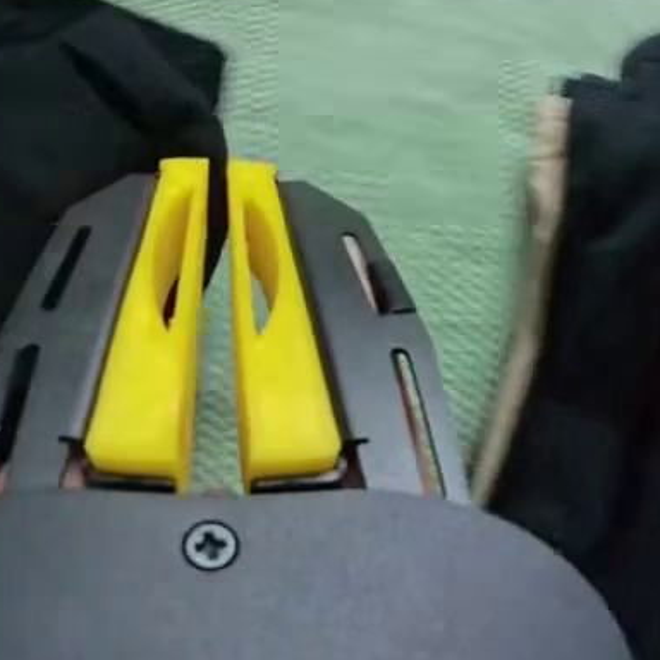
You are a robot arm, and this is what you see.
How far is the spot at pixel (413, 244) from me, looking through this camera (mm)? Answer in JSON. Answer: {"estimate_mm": 298}
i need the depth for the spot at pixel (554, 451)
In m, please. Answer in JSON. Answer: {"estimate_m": 0.206}
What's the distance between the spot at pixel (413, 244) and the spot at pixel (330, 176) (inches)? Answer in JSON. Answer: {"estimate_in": 2.6}
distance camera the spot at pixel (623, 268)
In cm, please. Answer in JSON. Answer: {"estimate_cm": 20.0}
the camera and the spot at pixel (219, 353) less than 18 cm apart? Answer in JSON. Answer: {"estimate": false}
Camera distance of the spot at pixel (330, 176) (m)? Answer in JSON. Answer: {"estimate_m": 0.290}
